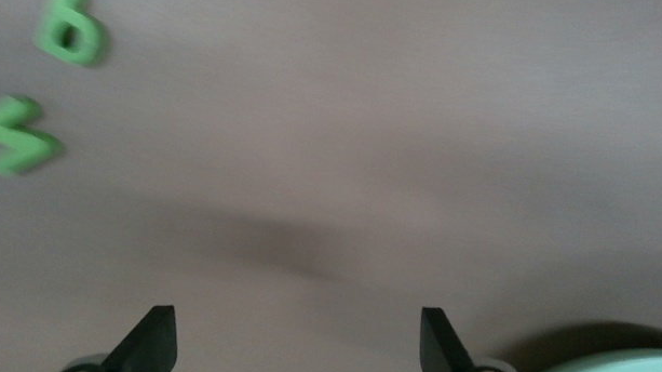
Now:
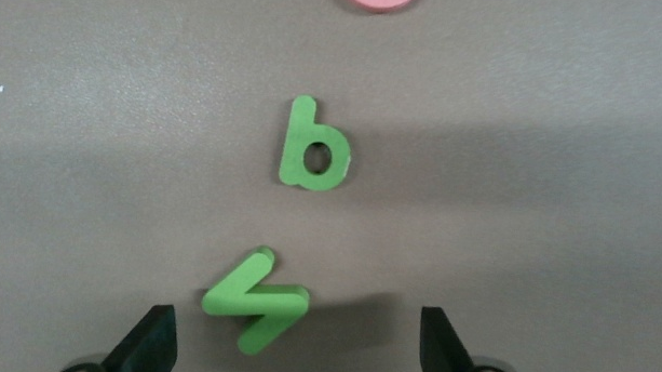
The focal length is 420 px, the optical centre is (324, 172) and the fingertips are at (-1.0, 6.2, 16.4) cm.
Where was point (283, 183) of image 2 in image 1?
[37, 48]
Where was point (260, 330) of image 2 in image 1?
[6, 156]
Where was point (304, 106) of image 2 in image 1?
out of view
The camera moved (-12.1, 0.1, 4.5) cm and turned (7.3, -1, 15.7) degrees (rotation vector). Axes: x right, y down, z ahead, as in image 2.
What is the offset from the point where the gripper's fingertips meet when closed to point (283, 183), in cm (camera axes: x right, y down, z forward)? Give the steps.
Match in image 1: (37, 48)
Lens distortion: small
With the camera's turn undone = (37, 48) rotated by (-7.3, 1, -15.7) degrees = (37, 183)
Parallax in x = 37 − 283 = -246 px
Pixels from centre = 37 − 324 = -287 px
Depth = (focal length × move right − pixels from centre × move ahead) / parallax = (420 × (-12.1) − (-287) × 4.5) / (-246) = (-5082 − (-1291.5)) / (-246) = -3790.5 / (-246) = 15.4 cm
Right of the camera = (x − centre x) × depth / focal length = (283 − 324) × 15.4 / 420 = -1.5 cm
Down from the camera = (y − centre y) × depth / focal length = (183 − 172) × 15.4 / 420 = 0.4 cm
From the fingertips = (right, down, depth) − fingertips = (-1.5, 0.4, 15.4) − (-1.0, 6.2, 16.4) = (-0.5, -5.8, -1.0) cm
Would the fingertips close on that exact spot? no
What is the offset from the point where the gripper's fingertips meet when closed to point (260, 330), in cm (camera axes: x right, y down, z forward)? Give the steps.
Match in image 1: (6, 156)
Lens distortion: small
With the camera's turn undone = (6, 156) rotated by (-7.3, 1, -15.7) degrees = (27, 295)
Parallax in x = 27 − 260 = -233 px
Pixels from centre = 27 − 324 = -297 px
Depth = (focal length × move right − pixels from centre × move ahead) / parallax = (420 × (-12.1) − (-297) × 4.5) / (-233) = (-5082 − (-1336.5)) / (-233) = -3745.5 / (-233) = 16.1 cm
Right of the camera = (x − centre x) × depth / focal length = (260 − 324) × 16.1 / 420 = -2.5 cm
Down from the camera = (y − centre y) × depth / focal length = (330 − 172) × 16.1 / 420 = 6.1 cm
From the fingertips = (right, down, depth) − fingertips = (-2.5, 6.1, 16.1) − (-1.0, 6.2, 16.4) = (-1.5, -0.1, -0.3) cm
Would the fingertips close on that exact spot? yes
